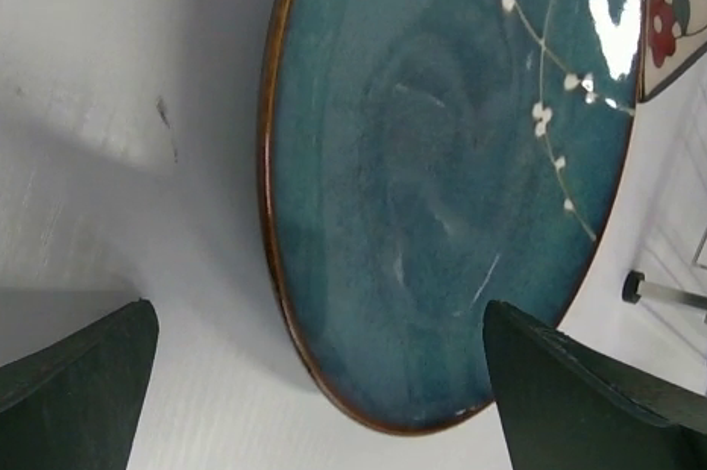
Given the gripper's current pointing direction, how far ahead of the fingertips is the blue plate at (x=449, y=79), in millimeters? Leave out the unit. 92
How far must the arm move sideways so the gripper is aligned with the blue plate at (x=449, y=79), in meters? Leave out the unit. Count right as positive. 0.045
